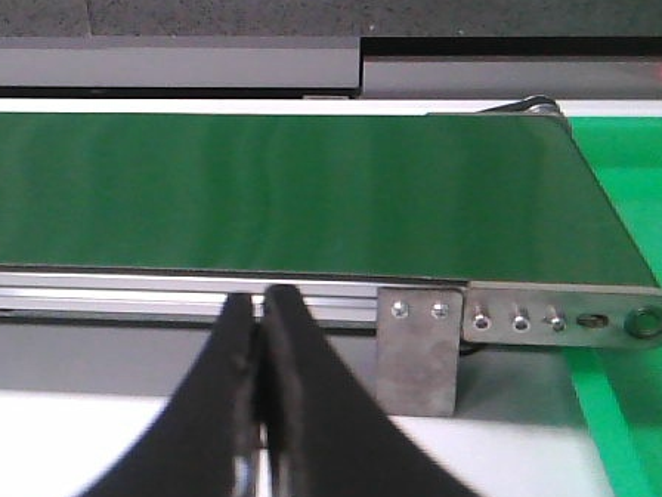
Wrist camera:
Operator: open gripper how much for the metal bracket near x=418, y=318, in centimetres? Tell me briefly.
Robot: Edge to edge, the metal bracket near x=418, y=318 spans 3.3 cm.
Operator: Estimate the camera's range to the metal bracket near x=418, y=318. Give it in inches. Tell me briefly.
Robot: The depth of the metal bracket near x=418, y=318 is 11.7 in.
